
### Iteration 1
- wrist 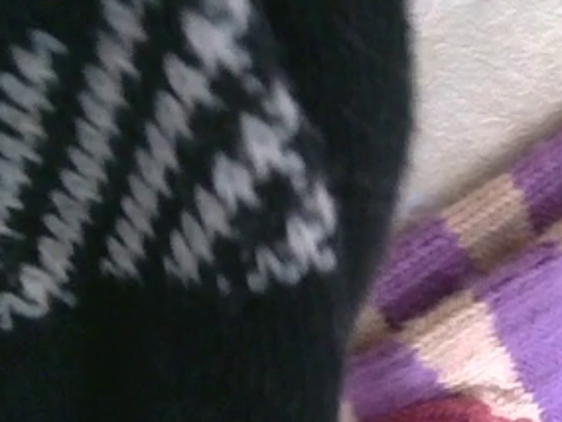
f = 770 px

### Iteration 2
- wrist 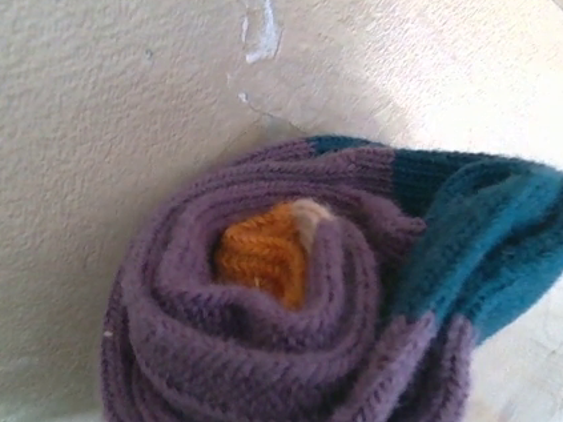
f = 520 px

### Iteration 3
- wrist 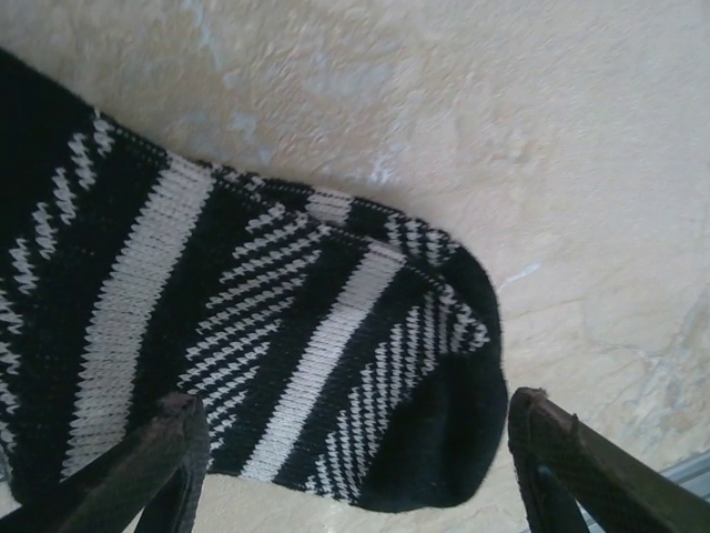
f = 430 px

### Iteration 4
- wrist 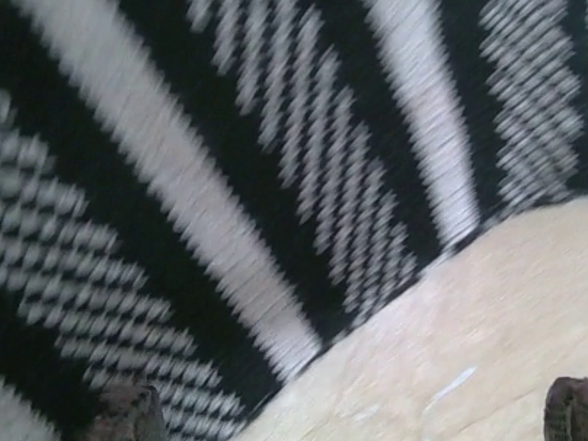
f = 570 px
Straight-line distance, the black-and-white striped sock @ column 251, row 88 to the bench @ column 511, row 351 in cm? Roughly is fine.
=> Just about 11 centimeters.
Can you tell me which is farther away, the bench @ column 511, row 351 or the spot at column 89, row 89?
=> The bench @ column 511, row 351 sits farther back.
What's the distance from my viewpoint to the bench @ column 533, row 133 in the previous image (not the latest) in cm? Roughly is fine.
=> Depth: 13 centimeters.
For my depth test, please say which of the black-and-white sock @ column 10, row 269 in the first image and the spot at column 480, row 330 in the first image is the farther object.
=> The spot at column 480, row 330 in the first image is the more distant one.
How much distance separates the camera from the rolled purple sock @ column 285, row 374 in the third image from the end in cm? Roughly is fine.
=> Maybe 6 centimeters.
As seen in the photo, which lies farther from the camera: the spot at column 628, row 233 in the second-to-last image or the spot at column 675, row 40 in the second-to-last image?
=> The spot at column 628, row 233 in the second-to-last image lies farther out.
